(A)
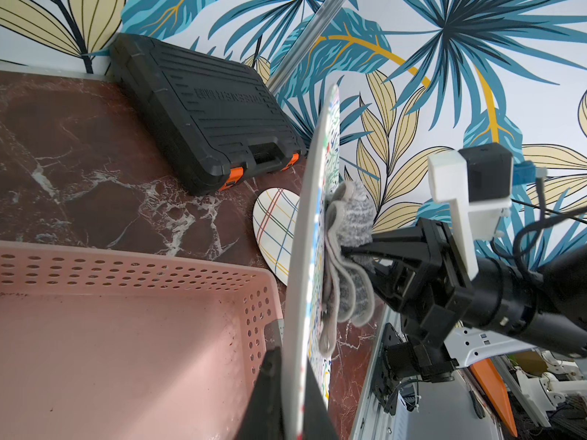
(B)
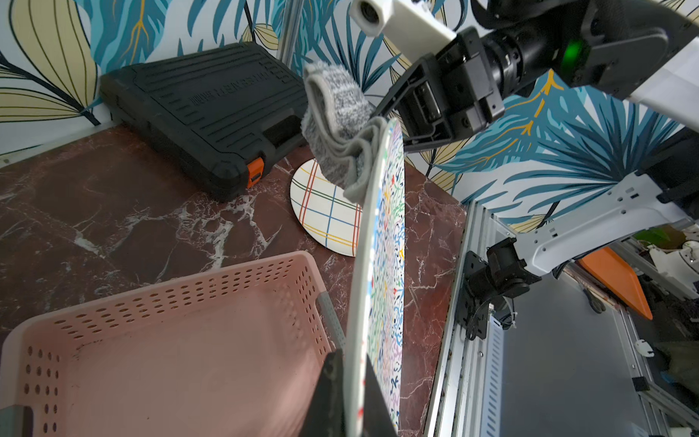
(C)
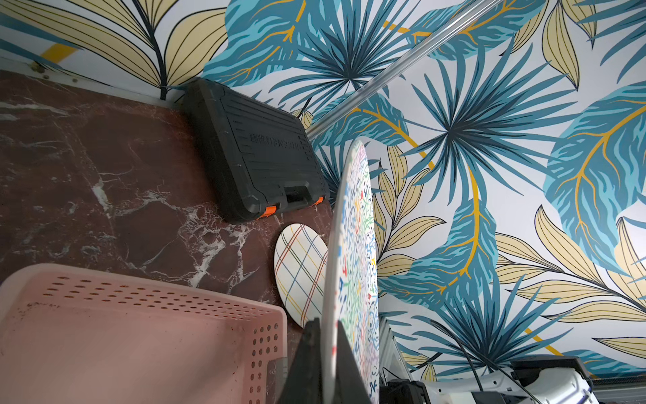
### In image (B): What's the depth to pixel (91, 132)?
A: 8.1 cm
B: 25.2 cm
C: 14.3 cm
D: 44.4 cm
D

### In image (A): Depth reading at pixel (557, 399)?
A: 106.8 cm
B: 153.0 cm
A

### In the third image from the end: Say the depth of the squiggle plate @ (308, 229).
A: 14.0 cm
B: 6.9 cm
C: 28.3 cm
B

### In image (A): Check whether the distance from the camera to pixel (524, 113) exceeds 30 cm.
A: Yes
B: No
A

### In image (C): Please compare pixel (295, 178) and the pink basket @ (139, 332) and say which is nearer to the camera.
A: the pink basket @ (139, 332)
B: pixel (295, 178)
A

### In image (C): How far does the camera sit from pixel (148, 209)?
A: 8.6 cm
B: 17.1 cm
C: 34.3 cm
C

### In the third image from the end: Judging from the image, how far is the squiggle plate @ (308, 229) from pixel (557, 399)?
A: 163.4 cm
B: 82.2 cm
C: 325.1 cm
A

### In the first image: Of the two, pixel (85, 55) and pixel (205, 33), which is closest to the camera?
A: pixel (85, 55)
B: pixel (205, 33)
A

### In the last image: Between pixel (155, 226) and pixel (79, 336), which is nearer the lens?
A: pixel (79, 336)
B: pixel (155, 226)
A

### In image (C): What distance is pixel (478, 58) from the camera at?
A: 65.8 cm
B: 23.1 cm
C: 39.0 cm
A

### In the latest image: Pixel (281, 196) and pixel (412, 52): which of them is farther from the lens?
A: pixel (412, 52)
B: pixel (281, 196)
A

